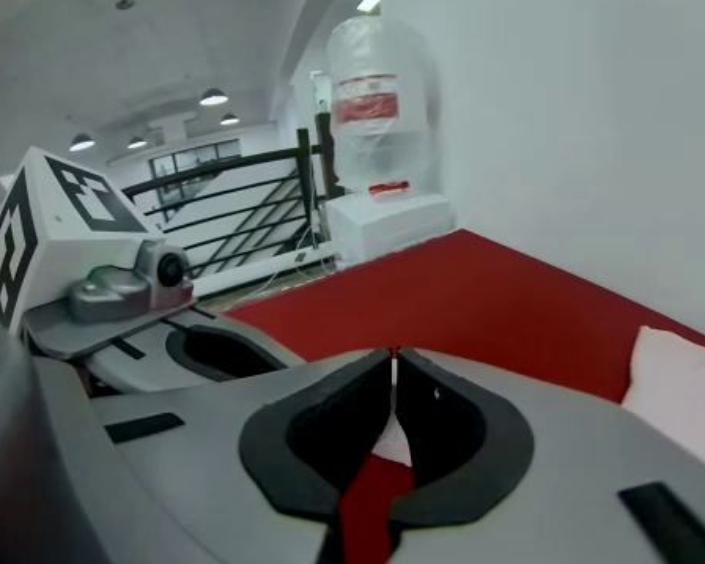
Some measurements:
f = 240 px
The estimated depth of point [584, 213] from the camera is 11.2 in.
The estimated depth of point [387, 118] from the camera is 16.9 in.
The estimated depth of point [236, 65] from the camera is 112.9 in.
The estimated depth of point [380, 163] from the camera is 19.7 in.
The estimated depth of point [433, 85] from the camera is 18.8 in.
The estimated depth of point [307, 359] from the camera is 12.8 in.
